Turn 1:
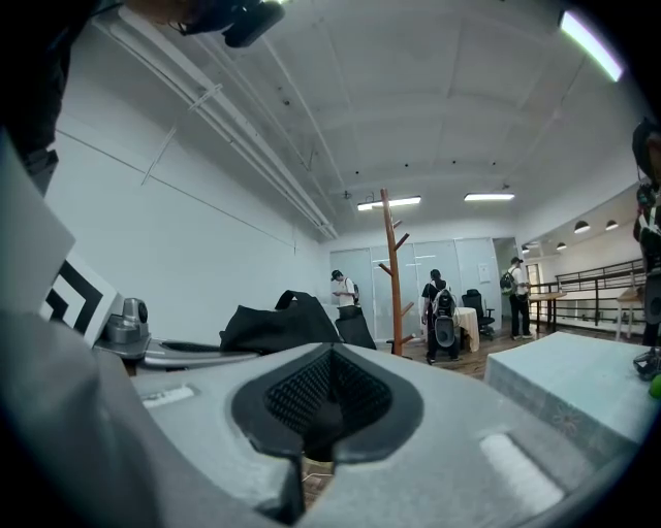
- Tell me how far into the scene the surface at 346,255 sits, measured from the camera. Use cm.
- The z-distance from the camera to the surface at 346,255 is 395 cm.
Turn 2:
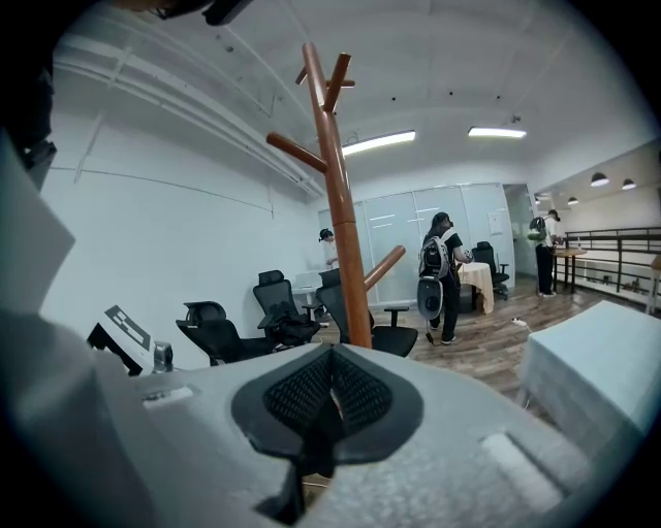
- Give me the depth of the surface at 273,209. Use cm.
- The range from the camera to the surface at 273,209 is 238 cm.
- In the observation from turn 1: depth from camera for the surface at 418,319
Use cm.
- The distance between the lens and the surface at 418,319 is 322 cm.
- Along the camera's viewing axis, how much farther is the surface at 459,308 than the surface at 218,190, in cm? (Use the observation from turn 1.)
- From the camera, the surface at 459,308 is more distant than the surface at 218,190 by 136 cm.
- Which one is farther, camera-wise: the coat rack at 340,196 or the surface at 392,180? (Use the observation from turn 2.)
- Between the coat rack at 340,196 and the surface at 392,180, the one lying at greater depth is the surface at 392,180.
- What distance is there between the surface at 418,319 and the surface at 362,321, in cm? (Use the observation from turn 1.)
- The estimated distance from the surface at 362,321 to the surface at 418,319 is 214 cm.
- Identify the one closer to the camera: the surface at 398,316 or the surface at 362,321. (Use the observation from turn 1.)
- Out of the surface at 398,316 and the surface at 362,321, closest to the camera is the surface at 398,316.
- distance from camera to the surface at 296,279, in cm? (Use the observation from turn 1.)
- Seen from the camera, the surface at 296,279 lies at a depth of 278 cm.
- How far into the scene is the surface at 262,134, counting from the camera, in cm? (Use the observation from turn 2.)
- From the lens, the surface at 262,134 is about 209 cm away.
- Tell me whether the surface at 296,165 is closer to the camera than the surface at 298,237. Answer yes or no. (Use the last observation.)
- Yes.
